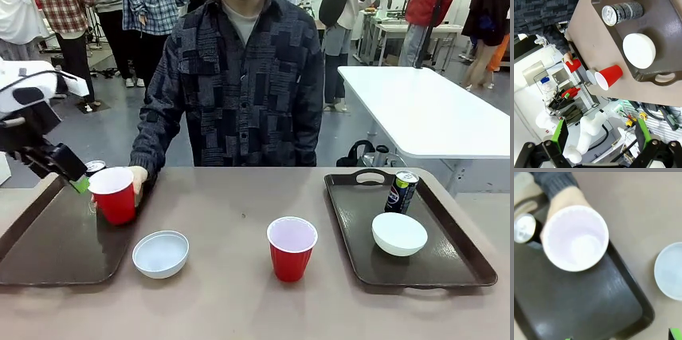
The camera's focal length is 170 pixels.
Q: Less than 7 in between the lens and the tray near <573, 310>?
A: Nope.
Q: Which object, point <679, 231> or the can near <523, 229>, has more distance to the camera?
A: Point <679, 231>.
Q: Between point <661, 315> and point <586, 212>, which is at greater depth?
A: Point <661, 315>.
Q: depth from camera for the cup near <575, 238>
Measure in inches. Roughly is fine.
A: Approx. 12 in.
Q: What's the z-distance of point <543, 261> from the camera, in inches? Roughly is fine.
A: Approx. 15 in.
